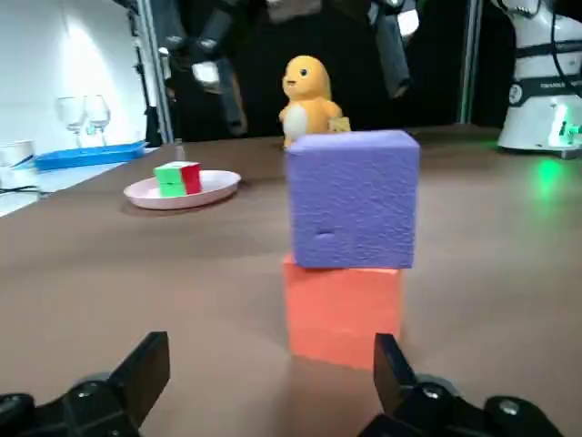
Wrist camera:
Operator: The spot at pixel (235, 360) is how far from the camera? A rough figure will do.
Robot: 8 inches.
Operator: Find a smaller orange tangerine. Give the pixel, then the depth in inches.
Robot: Smaller orange tangerine not found.
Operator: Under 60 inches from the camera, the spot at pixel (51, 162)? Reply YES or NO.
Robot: YES.
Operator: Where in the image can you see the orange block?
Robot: (342, 309)
